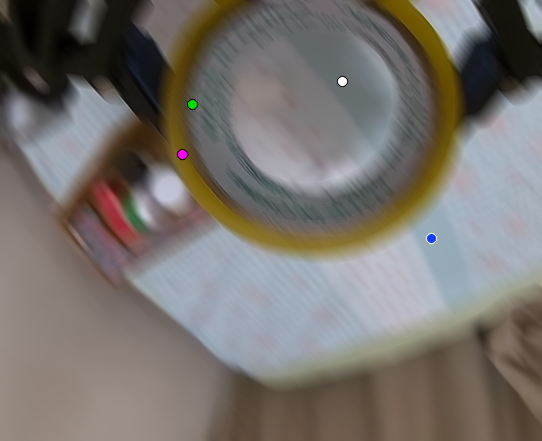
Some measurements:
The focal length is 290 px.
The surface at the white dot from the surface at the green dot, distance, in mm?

Estimated: 302 mm.

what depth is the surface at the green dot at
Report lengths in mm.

Approximately 85 mm.

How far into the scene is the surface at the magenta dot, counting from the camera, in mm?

91 mm.

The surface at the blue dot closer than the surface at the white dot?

nope

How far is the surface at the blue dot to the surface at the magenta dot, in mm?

~447 mm

